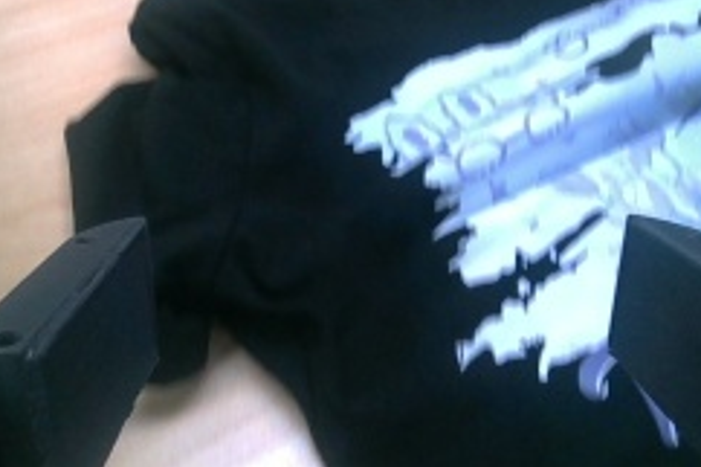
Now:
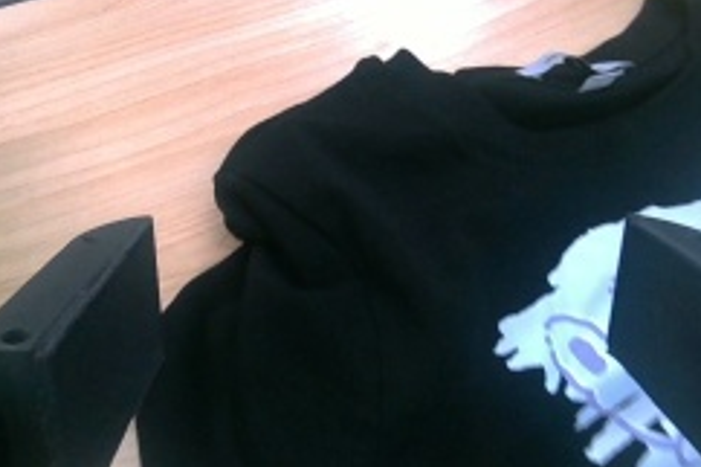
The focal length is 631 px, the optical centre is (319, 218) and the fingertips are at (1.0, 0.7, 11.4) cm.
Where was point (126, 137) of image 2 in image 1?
[60, 14]
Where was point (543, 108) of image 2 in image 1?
out of view
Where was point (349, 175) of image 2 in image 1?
[238, 17]
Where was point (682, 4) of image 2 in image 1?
out of view
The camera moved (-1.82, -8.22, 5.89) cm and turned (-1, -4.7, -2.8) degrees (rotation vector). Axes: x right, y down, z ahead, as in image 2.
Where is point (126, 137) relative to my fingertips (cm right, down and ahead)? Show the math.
In image 1: (60, 14)
Lens distortion: small
Without the rotation = (60, 14) rotated by (1, 4.7, 2.8) degrees = (127, -3)
Parallax in y = -3 - 137 = -140 px
Pixels from centre = -3 - 218 = -221 px
Depth = (focal length · move down - pixels from centre · move ahead) / parallax = (631 · (-8.22) - (-221) · 5.89) / (-140) = (-5186.82 - (-1301.69)) / (-140) = -3885.13 / (-140) = 27.8 cm
Right of the camera = (x - centre x) · depth / focal length = (126 - 319) · 27.8 / 631 = -8.5 cm
Down from the camera = (y - centre y) · depth / focal length = (137 - 218) · 27.8 / 631 = -3.6 cm
From the fingertips = (right, down, depth) - fingertips = (-8.5, -3.6, 27.8) - (1.0, 0.7, 11.4) = (-9.5, -4.3, 16.4) cm
Is that point where the fingertips would close? no
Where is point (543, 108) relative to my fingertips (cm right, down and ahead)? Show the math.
In image 1: out of view, so can't triangulate
Estimated depth ≈ 26.0 cm
Right of the camera = (x - centre x) · depth / focal length = (543 - 319) · 26.0 / 631 = 9.2 cm
Down from the camera = (y - centre y) · depth / focal length = (108 - 218) · 26.0 / 631 = -4.5 cm
From the fingertips = (right, down, depth) - fingertips = (9.2, -4.5, 26.0) - (1.0, 0.7, 11.4) = (8.2, -5.2, 14.6) cm
Is that point where the fingertips would close? no
